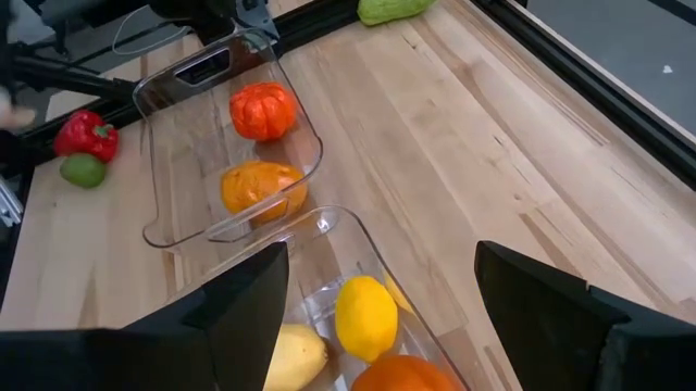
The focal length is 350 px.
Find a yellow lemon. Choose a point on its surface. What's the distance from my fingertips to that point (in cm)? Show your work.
Where the fingertips would meet: pixel (388, 257), depth ≈ 10.9 cm
Yellow lemon: pixel (365, 305), depth ≈ 28.0 cm
Ahead = object depth - fingertip depth = 28.0 - 10.9 = 17.1 cm
Right of the fingertips ≈ -0.1 cm
Down from the fingertips ≈ 6.8 cm
Straight-line distance = √(ahead² + right² + down²) = √(17.1² + (-0.1)² + 6.8²) = 18.4 cm
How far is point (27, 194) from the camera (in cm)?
53.2
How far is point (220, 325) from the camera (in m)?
0.063
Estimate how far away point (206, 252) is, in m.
0.400
